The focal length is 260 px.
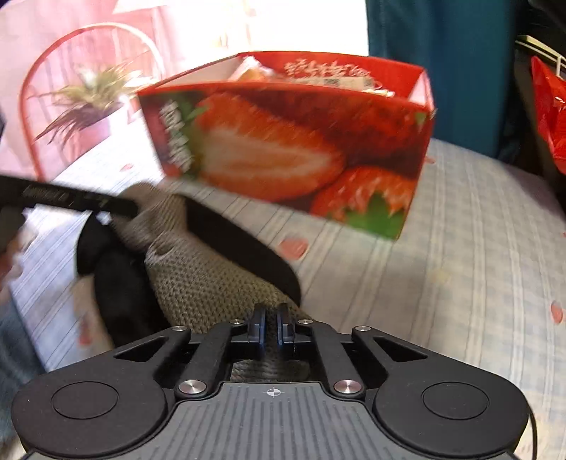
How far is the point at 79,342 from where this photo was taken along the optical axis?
0.599 ft

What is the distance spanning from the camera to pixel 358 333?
3.39 inches

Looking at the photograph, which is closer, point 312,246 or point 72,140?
point 312,246

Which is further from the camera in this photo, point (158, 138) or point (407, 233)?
point (158, 138)

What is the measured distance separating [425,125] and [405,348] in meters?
0.14

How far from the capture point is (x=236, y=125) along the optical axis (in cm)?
21.7

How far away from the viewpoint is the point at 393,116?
0.15 metres

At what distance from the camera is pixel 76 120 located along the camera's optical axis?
435mm

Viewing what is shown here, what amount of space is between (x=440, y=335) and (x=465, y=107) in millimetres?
415

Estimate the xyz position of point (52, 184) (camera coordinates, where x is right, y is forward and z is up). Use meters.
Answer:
(-0.156, 0.138, 0.046)

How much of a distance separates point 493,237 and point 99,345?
40.5 cm

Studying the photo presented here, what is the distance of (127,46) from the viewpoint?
44.3 cm

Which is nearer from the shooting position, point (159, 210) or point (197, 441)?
point (197, 441)

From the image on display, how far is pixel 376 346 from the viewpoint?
7.5 centimetres

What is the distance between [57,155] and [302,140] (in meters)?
0.58

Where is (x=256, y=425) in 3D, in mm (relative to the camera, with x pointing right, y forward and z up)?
(-3, 45, -36)

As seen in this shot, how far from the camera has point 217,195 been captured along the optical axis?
29.5 cm

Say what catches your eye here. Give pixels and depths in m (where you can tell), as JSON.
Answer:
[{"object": "box", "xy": [283, 141], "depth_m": 0.208}, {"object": "knit", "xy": [198, 283]}, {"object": "red chair", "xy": [71, 78]}]
